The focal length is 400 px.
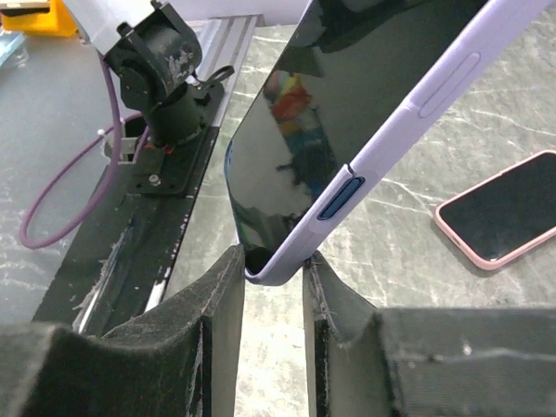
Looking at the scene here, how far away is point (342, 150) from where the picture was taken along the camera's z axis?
10.9cm

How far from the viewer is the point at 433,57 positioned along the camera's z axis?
8.8 centimetres

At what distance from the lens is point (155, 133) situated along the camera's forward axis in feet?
1.553

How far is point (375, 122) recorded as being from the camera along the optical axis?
10.0 centimetres

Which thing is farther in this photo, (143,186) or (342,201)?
(143,186)

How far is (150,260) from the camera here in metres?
0.403

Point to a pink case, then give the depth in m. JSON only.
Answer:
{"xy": [523, 207], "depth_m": 0.358}

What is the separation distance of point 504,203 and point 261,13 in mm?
512

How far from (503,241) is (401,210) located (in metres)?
0.094

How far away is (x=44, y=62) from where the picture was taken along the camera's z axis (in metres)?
0.692

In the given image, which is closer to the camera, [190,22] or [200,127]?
[200,127]

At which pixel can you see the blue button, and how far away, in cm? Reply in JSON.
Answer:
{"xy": [340, 197], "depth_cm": 11.0}

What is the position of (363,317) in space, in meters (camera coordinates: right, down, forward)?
(0.017, 0.022, 0.081)

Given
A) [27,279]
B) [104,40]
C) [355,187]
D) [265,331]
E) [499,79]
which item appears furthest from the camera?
[499,79]

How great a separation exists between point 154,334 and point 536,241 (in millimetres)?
361

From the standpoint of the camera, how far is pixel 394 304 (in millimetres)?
334

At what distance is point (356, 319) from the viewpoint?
8.0cm

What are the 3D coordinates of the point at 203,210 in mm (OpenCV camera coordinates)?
(-79, 2, 433)

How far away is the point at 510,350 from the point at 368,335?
12 millimetres
